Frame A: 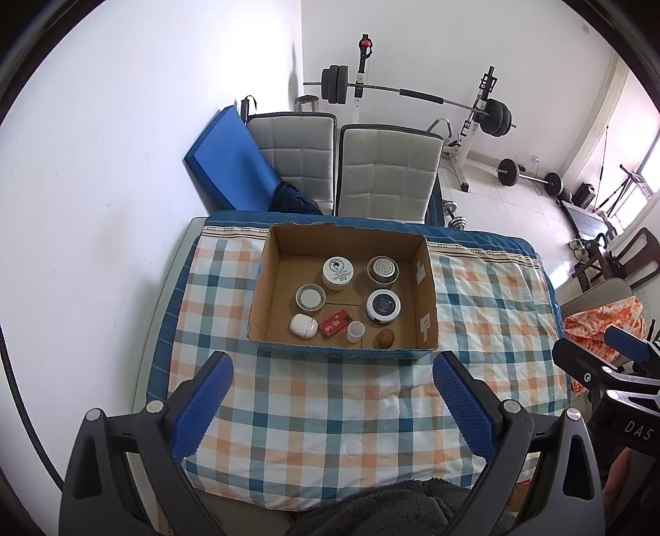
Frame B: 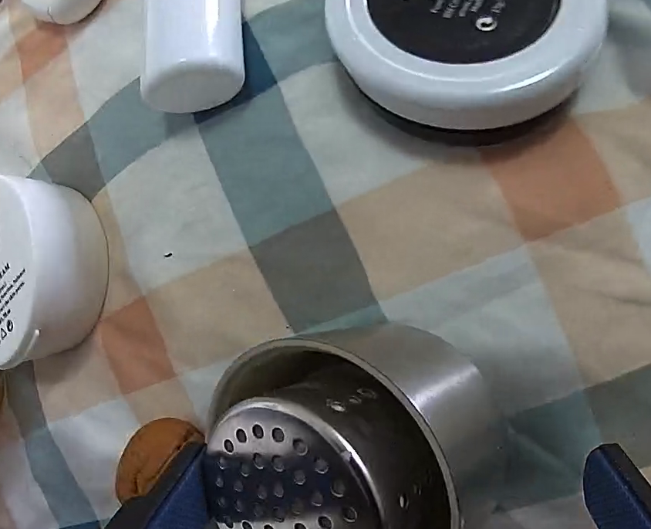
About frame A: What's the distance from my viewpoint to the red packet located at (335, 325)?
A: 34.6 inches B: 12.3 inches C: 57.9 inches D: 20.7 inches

D

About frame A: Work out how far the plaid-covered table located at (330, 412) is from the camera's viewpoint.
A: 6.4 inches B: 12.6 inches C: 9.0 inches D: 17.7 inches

D

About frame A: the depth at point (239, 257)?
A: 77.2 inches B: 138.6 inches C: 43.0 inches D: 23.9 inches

D

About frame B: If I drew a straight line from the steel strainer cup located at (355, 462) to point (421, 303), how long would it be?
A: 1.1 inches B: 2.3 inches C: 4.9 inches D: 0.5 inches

B

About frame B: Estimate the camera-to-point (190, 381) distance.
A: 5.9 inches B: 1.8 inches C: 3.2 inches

A

